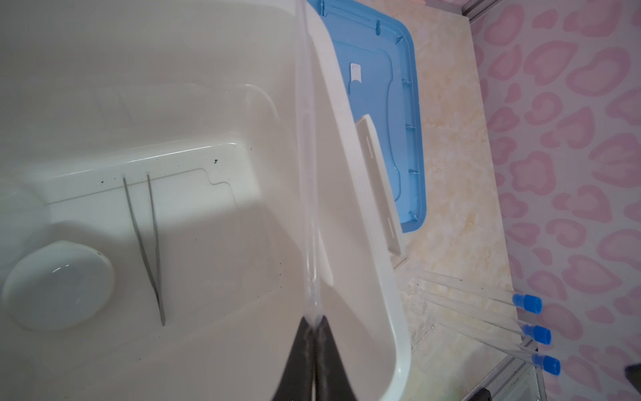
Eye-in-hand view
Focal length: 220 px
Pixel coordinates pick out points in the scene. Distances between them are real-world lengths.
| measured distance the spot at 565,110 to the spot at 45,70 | 71.6cm |
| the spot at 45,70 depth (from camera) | 10.8cm |
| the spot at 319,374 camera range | 6.5cm |
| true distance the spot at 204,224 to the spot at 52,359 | 15.7cm |
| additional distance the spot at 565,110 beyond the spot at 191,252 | 19.8cm |
